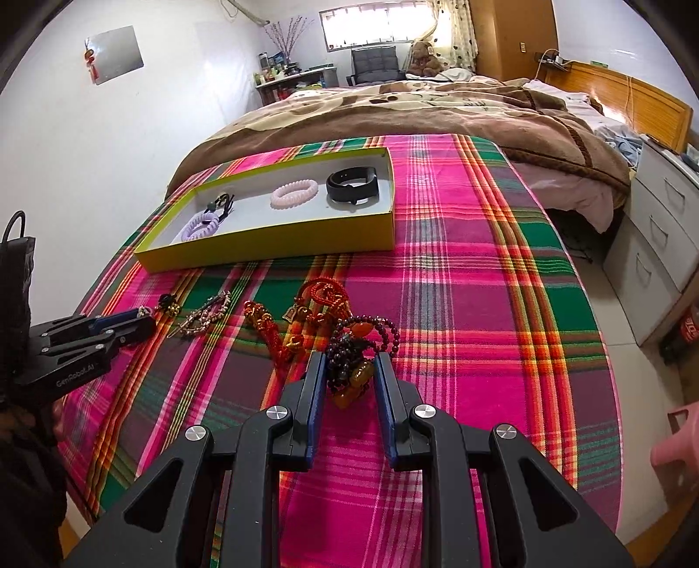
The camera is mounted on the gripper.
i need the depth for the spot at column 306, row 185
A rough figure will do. Estimated at 29 cm.
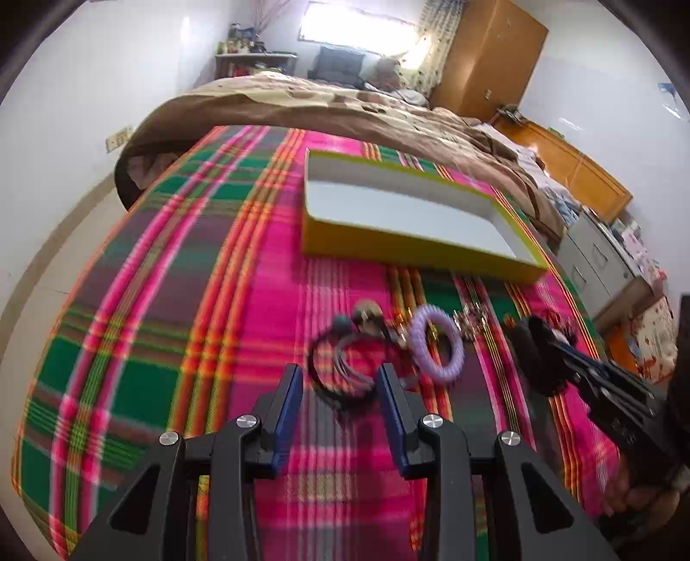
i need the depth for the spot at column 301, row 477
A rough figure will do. Estimated at 11 cm.
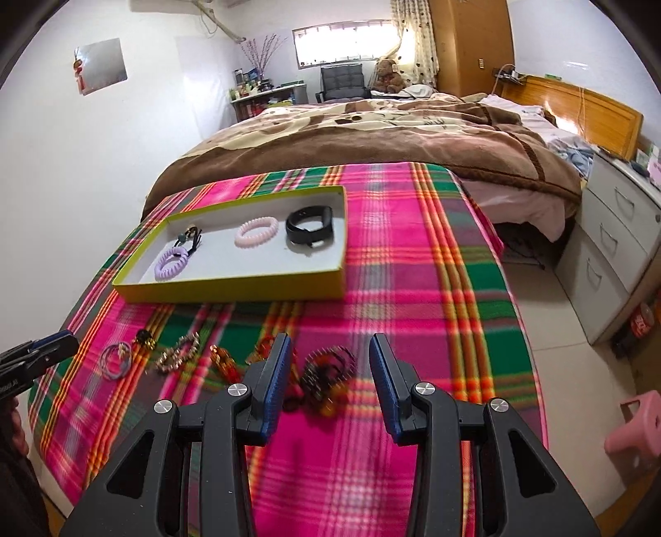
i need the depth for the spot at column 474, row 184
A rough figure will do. Estimated at 63 cm.
